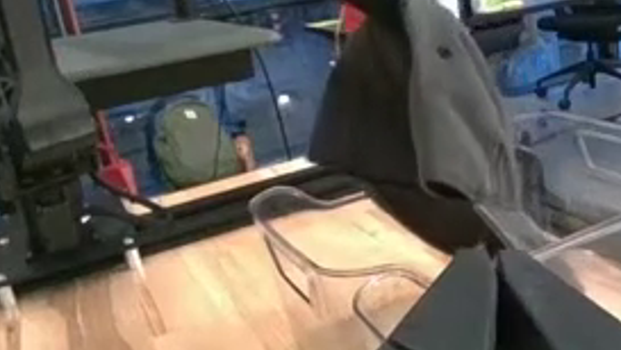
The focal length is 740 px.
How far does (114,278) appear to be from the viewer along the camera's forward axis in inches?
27.72

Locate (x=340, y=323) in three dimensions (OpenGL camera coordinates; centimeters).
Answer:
(2.3, -10.6, -53.6)

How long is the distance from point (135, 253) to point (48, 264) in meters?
0.07

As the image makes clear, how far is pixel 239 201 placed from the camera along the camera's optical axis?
0.82 m

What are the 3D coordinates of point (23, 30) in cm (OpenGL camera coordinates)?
(-23.3, 12.0, -65.1)

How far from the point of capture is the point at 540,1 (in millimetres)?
2569

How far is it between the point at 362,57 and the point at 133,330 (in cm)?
29.8

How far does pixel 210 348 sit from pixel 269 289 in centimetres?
8.6

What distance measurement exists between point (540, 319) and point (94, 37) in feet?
4.59

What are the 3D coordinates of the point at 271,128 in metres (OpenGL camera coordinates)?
(-0.176, 0.232, -3.733)

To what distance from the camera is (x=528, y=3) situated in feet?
8.31

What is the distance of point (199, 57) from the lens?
107.1 centimetres

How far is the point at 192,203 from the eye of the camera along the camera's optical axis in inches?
32.38

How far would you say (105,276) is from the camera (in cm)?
71.4

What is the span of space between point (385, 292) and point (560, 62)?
3.90 meters

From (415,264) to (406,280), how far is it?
2.7cm

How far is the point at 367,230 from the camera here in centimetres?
69.3

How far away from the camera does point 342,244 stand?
0.67 meters
